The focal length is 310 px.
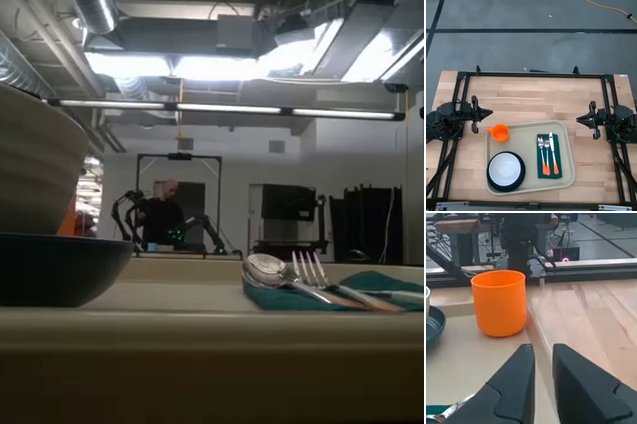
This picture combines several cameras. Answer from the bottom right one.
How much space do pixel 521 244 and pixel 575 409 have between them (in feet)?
2.178

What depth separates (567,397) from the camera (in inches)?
3.45

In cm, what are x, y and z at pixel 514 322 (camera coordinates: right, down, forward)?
(-2.7, 0.6, 48.9)

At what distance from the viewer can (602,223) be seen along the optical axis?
18.924 ft

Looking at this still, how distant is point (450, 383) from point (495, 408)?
347 mm

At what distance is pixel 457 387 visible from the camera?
381 millimetres

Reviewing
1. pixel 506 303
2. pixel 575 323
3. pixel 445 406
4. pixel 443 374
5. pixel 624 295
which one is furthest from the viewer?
pixel 624 295

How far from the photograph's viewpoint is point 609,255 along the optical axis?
4.049 m

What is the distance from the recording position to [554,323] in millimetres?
542

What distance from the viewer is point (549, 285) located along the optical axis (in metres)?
0.730

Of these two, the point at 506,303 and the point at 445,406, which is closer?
the point at 445,406

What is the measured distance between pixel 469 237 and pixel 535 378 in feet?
6.050

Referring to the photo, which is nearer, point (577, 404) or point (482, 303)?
point (577, 404)

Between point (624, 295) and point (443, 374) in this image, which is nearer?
point (443, 374)

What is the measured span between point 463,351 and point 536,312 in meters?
0.185

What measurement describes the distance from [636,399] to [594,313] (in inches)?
20.53

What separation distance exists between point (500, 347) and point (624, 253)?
3.921 metres

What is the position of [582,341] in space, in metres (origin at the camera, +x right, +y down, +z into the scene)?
(0.080, 0.036, 0.483)

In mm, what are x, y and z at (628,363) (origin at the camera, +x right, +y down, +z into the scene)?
(133, 61, 426)

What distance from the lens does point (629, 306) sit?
602 millimetres

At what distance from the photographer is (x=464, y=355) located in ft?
1.477

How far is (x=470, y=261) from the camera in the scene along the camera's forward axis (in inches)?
85.33

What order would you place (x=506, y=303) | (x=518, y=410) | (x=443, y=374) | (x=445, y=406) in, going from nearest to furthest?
(x=518, y=410), (x=445, y=406), (x=443, y=374), (x=506, y=303)
